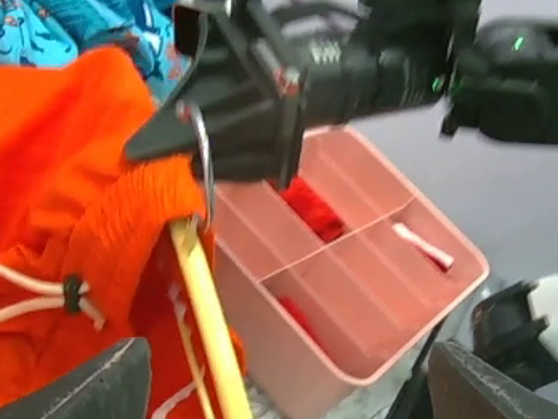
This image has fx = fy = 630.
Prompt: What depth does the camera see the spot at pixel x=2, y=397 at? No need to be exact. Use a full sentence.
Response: The range from the camera to the spot at pixel x=2, y=397 is 14in.

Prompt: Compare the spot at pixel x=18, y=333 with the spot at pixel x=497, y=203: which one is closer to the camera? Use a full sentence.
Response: For the spot at pixel x=18, y=333 versus the spot at pixel x=497, y=203, closer to the camera is the spot at pixel x=18, y=333.

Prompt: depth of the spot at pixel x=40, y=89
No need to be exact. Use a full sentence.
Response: The spot at pixel x=40, y=89 is at a depth of 15in.

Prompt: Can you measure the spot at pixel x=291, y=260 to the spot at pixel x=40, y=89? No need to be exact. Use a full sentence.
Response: The real-world distance between the spot at pixel x=291, y=260 and the spot at pixel x=40, y=89 is approximately 11in.

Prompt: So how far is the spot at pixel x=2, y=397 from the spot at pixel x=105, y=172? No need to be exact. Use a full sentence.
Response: The Euclidean distance from the spot at pixel x=2, y=397 to the spot at pixel x=105, y=172 measures 6in.

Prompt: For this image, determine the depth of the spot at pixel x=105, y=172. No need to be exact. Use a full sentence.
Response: The spot at pixel x=105, y=172 appears at a camera distance of 13in.

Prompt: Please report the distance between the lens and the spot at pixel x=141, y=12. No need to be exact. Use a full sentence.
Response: From the look of it, the spot at pixel x=141, y=12 is 25in from the camera.

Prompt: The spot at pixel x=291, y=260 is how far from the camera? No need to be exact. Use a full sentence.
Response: The spot at pixel x=291, y=260 sits 23in from the camera.

